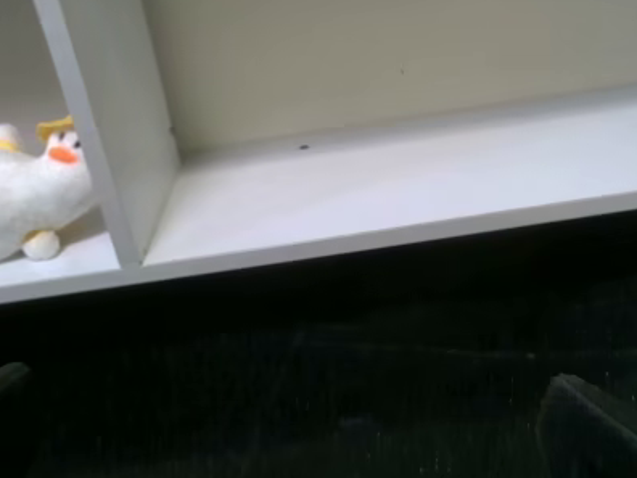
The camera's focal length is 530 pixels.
hmm, the white plush duck seen at x=5, y=195... left of my hand or right? Tell me briefly.
Hmm, left.
What's the camera depth reading for the white plush duck seen at x=5, y=195? Round it. Answer in a sentence.
I'd estimate 33 centimeters.
